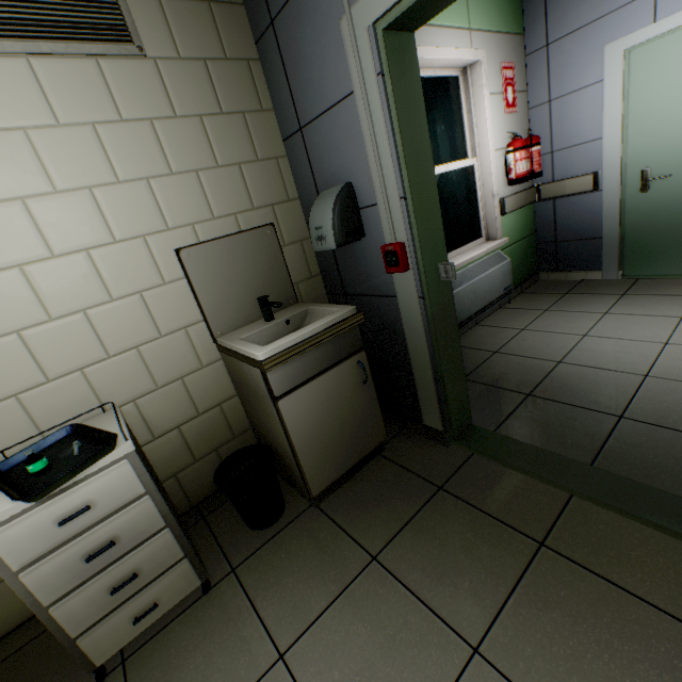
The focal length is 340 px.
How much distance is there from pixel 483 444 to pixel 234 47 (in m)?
2.60

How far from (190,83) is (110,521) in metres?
2.05

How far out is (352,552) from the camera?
1.60 metres

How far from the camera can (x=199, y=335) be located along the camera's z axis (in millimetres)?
1922

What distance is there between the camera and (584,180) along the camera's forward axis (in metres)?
3.58

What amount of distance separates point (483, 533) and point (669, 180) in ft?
12.2

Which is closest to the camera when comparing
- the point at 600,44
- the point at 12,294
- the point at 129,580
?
the point at 129,580

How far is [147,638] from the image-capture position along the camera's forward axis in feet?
4.85

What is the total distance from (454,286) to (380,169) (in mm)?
1814

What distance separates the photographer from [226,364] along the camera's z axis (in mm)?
2000

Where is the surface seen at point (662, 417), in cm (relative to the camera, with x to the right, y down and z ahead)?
(175, 41, 185)

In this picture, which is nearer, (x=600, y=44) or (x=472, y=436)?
(x=472, y=436)

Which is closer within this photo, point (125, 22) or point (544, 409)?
point (125, 22)

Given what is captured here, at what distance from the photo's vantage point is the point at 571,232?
3902 millimetres

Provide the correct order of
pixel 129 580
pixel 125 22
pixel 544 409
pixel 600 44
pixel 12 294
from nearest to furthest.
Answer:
pixel 129 580 → pixel 12 294 → pixel 125 22 → pixel 544 409 → pixel 600 44

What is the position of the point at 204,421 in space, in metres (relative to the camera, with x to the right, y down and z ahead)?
(-0.80, 0.47, 2.00)

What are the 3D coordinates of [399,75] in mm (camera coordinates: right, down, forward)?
(244, -1116, 1432)

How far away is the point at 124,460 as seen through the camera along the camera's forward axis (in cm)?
130

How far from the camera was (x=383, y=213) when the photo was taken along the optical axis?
67.1 inches

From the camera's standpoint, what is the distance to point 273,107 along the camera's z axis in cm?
201

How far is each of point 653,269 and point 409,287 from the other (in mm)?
3337

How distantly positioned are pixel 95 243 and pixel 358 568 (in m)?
1.91

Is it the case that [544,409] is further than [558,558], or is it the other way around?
[544,409]
